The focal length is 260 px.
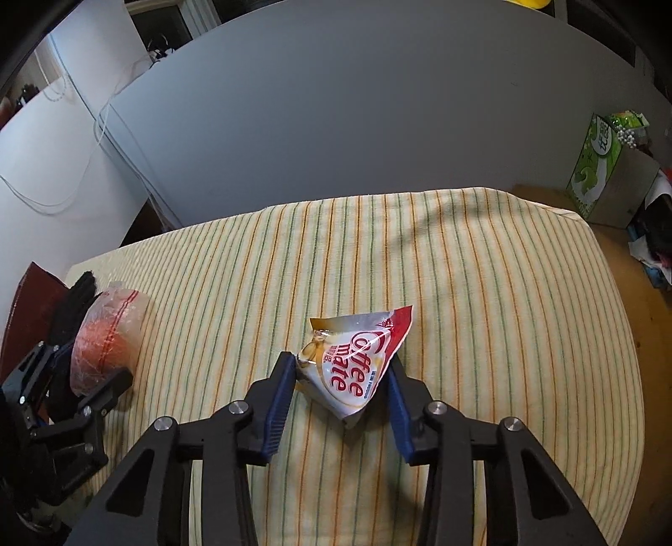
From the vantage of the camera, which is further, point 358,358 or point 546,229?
point 546,229

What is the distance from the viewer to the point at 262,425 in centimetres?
7.1

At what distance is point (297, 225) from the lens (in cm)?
17.5

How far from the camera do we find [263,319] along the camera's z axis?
0.148 m

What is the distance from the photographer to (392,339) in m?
0.111

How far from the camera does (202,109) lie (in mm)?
355

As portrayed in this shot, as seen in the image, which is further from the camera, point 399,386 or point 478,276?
point 478,276

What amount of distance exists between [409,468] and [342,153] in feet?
1.643

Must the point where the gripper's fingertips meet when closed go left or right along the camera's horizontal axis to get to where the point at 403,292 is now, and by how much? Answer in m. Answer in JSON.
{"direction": "right", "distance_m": 0.034}

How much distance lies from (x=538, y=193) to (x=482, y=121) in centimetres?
22.1

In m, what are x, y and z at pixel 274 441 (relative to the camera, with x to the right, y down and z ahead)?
(-0.021, 0.050, 0.073)

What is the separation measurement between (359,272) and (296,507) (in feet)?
0.445

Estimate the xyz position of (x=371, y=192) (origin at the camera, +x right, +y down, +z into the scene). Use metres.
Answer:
(0.073, -0.212, 0.535)

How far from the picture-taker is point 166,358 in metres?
0.150

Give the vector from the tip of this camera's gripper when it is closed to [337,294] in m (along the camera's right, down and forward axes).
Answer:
(-0.001, -0.034, 0.016)

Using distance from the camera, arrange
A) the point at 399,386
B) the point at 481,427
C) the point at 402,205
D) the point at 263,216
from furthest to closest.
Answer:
the point at 263,216 → the point at 402,205 → the point at 399,386 → the point at 481,427

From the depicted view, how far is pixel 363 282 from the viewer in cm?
14.4

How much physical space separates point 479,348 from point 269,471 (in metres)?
0.124

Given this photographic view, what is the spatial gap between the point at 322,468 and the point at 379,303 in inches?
3.57

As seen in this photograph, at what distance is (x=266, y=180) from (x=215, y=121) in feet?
0.607

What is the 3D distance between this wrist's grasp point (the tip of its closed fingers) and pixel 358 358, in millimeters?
22

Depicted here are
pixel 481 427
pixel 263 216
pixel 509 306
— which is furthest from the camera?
pixel 263 216

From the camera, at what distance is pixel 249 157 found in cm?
46.8

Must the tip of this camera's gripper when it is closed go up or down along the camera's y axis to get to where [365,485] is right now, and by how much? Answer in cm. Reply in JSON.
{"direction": "down", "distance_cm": 5.6}

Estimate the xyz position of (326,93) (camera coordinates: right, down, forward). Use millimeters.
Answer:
(-19, -328, 340)

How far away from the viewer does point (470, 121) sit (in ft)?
1.133

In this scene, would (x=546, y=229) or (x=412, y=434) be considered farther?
(x=546, y=229)
